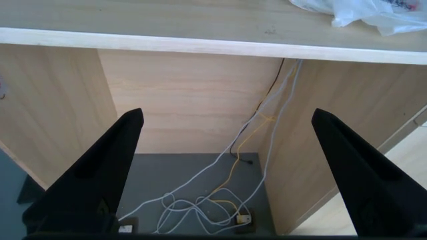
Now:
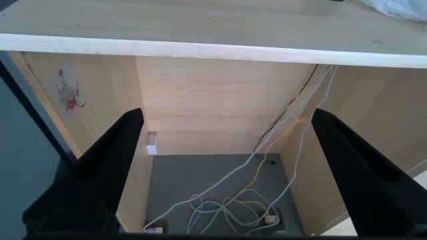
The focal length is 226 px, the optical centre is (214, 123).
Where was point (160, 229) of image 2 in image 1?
[130, 226]
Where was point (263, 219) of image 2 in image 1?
[234, 218]
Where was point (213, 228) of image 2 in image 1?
[183, 227]
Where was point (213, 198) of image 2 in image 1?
[186, 197]
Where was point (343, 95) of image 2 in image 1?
[307, 93]
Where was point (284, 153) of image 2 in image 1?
[261, 152]
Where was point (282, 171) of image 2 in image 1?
[258, 170]
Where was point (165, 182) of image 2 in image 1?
[138, 180]
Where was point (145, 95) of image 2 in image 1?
[113, 92]
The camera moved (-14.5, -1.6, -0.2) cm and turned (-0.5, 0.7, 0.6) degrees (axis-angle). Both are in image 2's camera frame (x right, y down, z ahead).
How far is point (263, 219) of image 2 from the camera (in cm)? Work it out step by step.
Match in image 1: (234, 218)
Lens distortion: small
With the camera's turn undone = (234, 218) rotated by (0.5, -0.7, -0.6) degrees = (232, 215)
Parallax in x = 232 − 263 = -31 px
Pixels from centre = 232 − 214 = 18 px
Depth = (focal length × move right − pixels from centre × move ahead) ÷ parallax = (226 × (-14.5) − 18 × (-0.2)) ÷ (-31) = (-3277 − (-3.6)) ÷ (-31) = -3273.4 ÷ (-31) = 105.6 cm
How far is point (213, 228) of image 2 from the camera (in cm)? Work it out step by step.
Match in image 1: (183, 227)
Lens distortion: small
With the camera's turn undone = (183, 227) rotated by (0.5, -0.7, -0.6) degrees = (181, 225)
Parallax in x = 181 − 213 = -32 px
Pixels from centre = 181 − 214 = -33 px
Depth = (focal length × move right − pixels from centre × move ahead) ÷ parallax = (226 × (-14.5) − (-33) × (-0.2)) ÷ (-32) = (-3277 − 6.6) ÷ (-32) = -3283.6 ÷ (-32) = 102.6 cm
